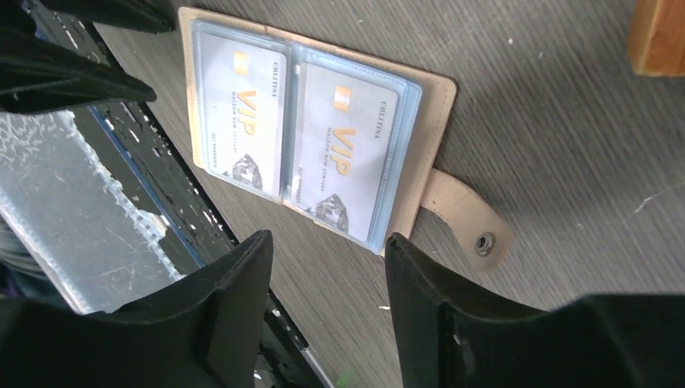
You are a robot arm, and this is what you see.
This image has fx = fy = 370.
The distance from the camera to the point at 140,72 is 10 inches.
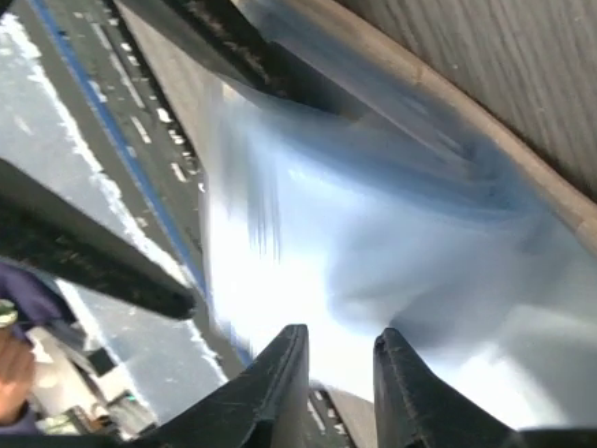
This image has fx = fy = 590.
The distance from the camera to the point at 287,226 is 5 inches.
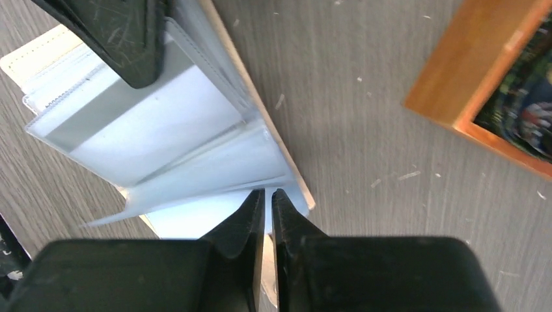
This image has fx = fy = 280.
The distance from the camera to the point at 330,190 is 8 inches.
